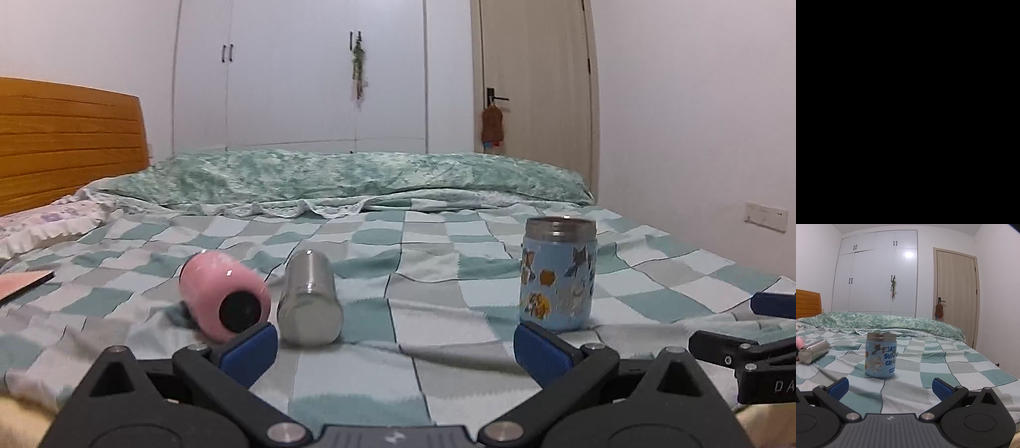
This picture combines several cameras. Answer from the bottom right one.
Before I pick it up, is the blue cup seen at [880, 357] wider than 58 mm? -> yes
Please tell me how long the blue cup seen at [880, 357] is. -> 112 mm
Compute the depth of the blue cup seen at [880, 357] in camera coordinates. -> 301 mm
